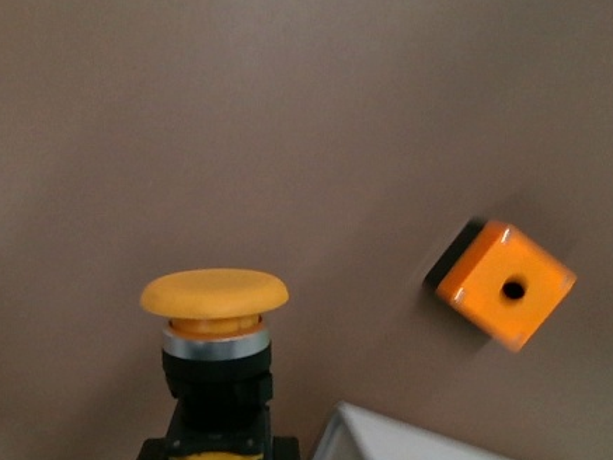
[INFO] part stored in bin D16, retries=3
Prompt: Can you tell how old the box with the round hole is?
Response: No, its age can't be seen.

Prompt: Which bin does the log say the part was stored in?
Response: Bin D16.

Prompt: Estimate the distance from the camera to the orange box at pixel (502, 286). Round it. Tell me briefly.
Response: Looks like 18 in.

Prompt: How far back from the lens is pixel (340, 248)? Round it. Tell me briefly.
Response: Somewhere near 19 in.

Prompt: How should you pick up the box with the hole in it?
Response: Grip it gently across two opposite sides, lining your fingers up with its tilted angle.

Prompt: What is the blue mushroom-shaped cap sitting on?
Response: The cap is yellow-orange rather than blue, and it sits above a silver ring on a black base.

